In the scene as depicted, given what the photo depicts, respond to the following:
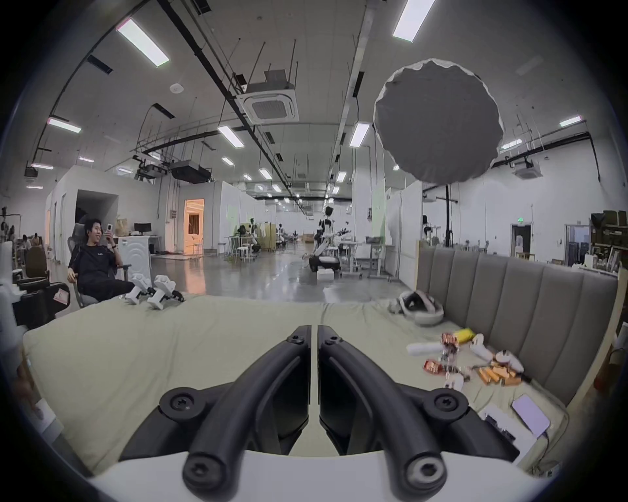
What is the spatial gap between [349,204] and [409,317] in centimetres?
696.8

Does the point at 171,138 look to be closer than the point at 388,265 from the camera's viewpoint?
No

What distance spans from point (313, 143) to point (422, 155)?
21.959ft

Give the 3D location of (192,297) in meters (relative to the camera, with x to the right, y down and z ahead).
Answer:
(-0.764, 0.288, 0.990)

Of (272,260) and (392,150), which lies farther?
(272,260)

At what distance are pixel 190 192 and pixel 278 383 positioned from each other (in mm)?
8506

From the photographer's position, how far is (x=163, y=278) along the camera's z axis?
2.654 feet

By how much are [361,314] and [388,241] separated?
3122mm

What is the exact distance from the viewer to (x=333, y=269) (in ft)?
13.466

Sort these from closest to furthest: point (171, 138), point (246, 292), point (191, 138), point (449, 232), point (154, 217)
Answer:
point (449, 232) < point (246, 292) < point (191, 138) < point (171, 138) < point (154, 217)

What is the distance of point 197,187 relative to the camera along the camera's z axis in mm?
6453

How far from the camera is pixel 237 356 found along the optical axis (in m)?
0.512

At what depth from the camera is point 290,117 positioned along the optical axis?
3.099 meters

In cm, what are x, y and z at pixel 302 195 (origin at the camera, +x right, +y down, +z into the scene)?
(-51.0, -247.9, 795.3)

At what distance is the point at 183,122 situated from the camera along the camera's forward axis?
13.462ft

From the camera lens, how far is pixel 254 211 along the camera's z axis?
7.596m

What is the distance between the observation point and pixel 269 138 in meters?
6.361

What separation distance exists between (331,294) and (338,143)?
5.427 m

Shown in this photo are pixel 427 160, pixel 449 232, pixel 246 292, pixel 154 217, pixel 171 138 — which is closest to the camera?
pixel 427 160

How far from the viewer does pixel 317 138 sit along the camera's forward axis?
20.555 feet

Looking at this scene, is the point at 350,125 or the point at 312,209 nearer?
the point at 350,125

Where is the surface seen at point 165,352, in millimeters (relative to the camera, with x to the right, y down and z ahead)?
(-501, 340, 433)

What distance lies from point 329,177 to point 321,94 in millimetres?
3671
